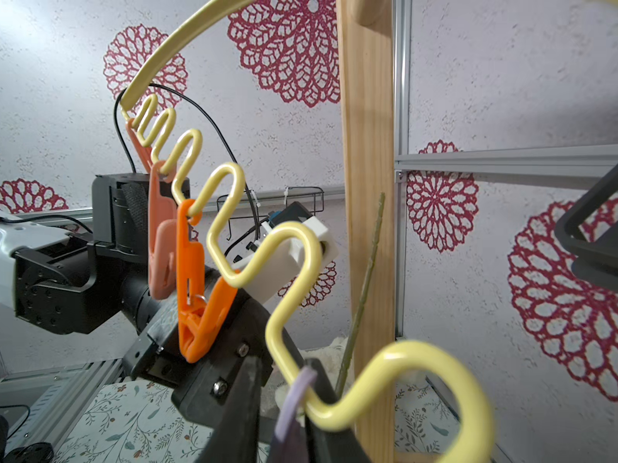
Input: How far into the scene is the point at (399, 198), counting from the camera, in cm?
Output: From the lens, the point at (399, 198) is about 66.2cm away.
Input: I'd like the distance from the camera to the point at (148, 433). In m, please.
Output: The distance between the lens and the point at (148, 433) is 0.453m.
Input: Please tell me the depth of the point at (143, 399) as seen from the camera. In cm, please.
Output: The point at (143, 399) appears at a camera distance of 52.0cm.
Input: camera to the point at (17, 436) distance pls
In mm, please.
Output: The point at (17, 436) appears at a camera distance of 441mm.
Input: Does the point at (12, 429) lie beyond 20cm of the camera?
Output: yes
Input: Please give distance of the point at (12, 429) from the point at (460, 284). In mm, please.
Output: The 3D distance between the point at (12, 429) and the point at (460, 284) comes to 903mm.
